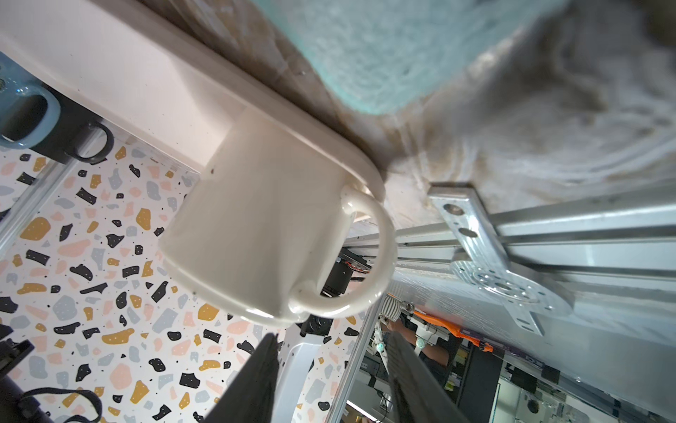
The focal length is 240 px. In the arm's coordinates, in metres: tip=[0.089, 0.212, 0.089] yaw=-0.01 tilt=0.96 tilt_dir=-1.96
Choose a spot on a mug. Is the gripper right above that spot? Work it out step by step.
Mug: at (252, 240)
Going straight down, the gripper lands at: (406, 171)
Error right in the image ≈ -0.045 m
Error up in the image ≈ 0.009 m (measured parallel to the ground, though from here the point appears below the landing spot)
Image right, in the arm's axes = (cos(yaw), sin(yaw)) = (cos(-0.01), sin(-0.01)) = (1.000, -0.010)
Image up, in the arm's axes = (-sin(yaw), cos(yaw)) = (0.010, 1.000)
Move = error right × image right + error up × image up = -0.045 × (1.000, -0.010) + 0.009 × (0.010, 1.000) = (-0.045, 0.009) m
Goal = tip + move = (0.089, 0.212) + (-0.045, 0.009) = (0.044, 0.221) m
Length of the move = √((-0.045)² + 0.009²) = 0.046 m
Lined up (within 0.02 m)? 0.046 ≥ 0.02, so no
